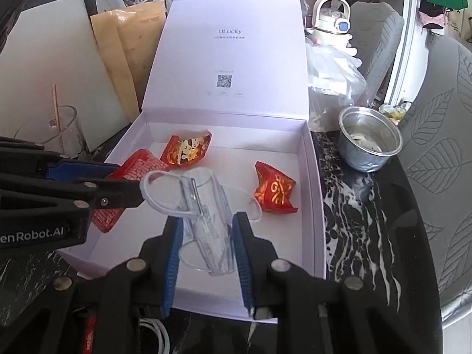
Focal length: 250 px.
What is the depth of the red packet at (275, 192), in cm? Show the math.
True size ≈ 4.6 cm
Opposite edges: (274, 213), (277, 169)
Apparent size = √((277 - 274)² + (213 - 169)²) = 44 px
Depth = focal length · true size / apparent size = 250 · 4.6 / 44 = 26.1 cm
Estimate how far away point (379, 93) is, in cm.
169.2
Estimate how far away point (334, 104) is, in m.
0.30
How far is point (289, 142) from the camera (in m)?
0.31
